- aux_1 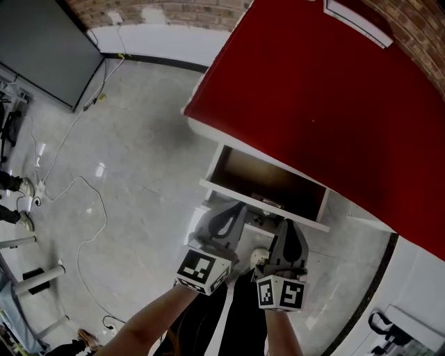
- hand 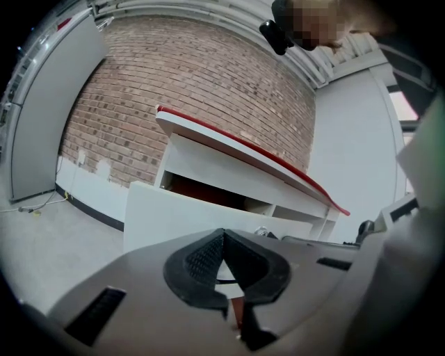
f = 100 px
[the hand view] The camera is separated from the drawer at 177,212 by 10.0 centimetres.
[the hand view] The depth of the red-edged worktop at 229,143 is 16.6 centimetres.
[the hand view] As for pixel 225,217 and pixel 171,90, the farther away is pixel 171,90.
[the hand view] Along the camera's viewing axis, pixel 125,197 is 61.3 centimetres out.
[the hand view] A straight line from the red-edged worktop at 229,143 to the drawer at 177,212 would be 12.7 centimetres long.
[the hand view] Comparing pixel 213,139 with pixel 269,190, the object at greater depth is pixel 269,190.
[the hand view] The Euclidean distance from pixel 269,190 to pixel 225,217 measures 21.0 centimetres.
